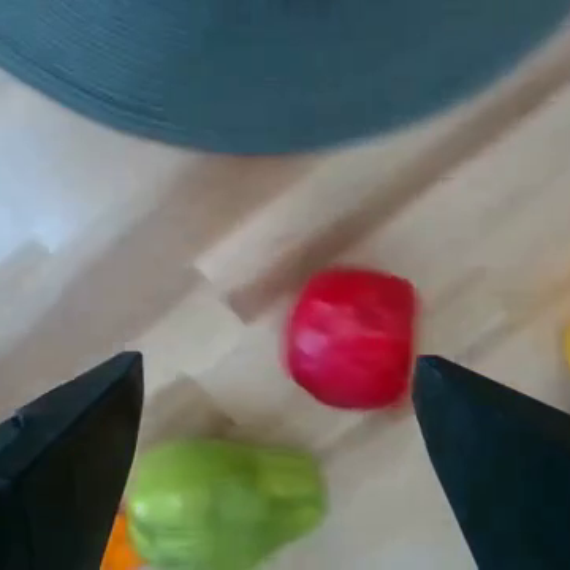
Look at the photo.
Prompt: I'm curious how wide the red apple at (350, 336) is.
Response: 0.054 m

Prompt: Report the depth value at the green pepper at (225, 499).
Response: 0.238 m

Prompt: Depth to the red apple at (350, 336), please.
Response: 0.210 m

